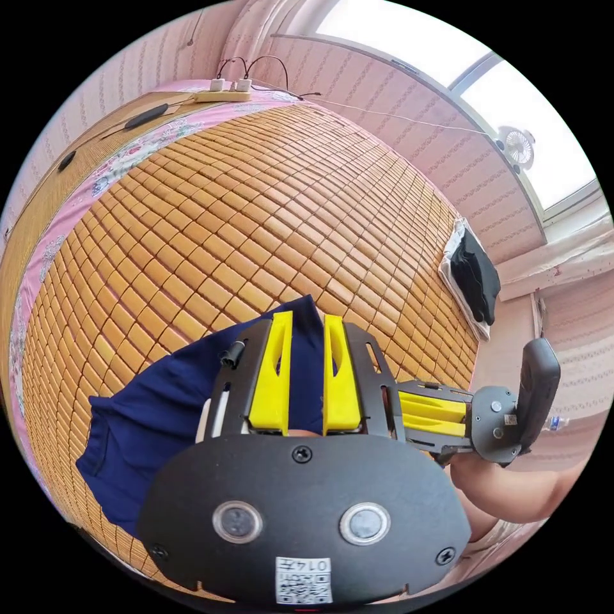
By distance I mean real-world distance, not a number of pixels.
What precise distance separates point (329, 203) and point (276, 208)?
0.102 metres

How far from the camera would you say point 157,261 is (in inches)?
7.38

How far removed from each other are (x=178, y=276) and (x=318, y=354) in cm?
20.8

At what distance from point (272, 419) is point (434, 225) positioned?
58.0 cm

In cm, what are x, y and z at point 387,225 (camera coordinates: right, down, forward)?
(16.2, -18.1, 33.0)

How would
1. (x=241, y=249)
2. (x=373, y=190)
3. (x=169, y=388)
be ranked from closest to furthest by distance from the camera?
(x=169, y=388) → (x=241, y=249) → (x=373, y=190)

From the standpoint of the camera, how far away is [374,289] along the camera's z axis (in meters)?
0.280

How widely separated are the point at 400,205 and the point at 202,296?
0.467m

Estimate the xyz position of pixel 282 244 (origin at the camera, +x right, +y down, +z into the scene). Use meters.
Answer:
(-0.039, -0.098, 0.249)

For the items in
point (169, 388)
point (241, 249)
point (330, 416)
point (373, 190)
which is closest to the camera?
point (330, 416)

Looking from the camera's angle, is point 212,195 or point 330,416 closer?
point 330,416

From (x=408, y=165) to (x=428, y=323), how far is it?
604 millimetres

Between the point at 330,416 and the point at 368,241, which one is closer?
the point at 330,416

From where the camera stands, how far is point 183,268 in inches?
7.82

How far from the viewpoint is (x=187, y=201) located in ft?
0.707

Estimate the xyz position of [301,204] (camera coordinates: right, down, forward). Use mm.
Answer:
(-13, -183, 276)

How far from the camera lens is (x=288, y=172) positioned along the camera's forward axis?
0.286 meters

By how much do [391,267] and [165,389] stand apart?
0.384 m

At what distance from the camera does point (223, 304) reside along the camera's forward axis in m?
0.207

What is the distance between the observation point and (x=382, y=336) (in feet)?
0.869

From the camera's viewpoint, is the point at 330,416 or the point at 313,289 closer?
the point at 330,416

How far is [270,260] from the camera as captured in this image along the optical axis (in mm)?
238

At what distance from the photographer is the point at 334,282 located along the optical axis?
0.853 ft
